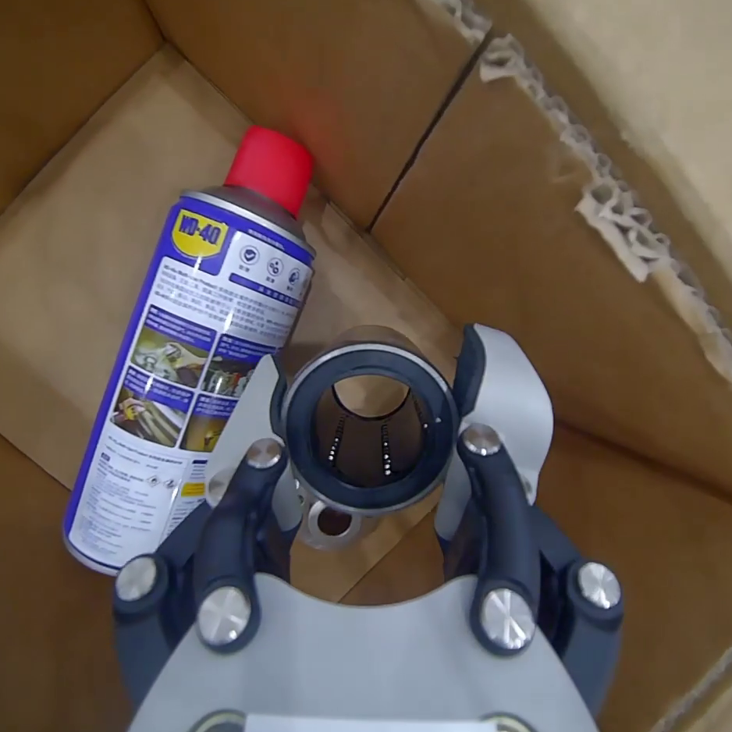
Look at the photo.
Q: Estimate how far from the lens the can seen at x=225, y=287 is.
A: Approx. 14.5 centimetres.
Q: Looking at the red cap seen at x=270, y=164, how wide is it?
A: Approx. 3.3 centimetres.
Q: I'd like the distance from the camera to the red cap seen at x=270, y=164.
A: Approx. 15.8 centimetres.
